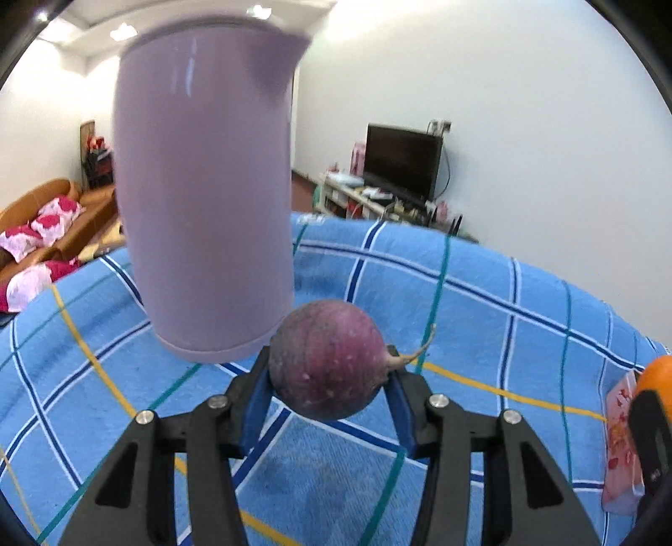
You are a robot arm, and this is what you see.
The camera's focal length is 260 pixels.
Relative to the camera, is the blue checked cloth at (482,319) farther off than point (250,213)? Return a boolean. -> true
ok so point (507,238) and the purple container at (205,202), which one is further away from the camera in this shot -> point (507,238)
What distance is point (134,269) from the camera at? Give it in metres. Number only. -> 0.145
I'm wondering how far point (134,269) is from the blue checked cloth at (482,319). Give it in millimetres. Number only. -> 284
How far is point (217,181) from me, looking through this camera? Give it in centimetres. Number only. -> 11.5
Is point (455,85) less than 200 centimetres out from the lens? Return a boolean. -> true
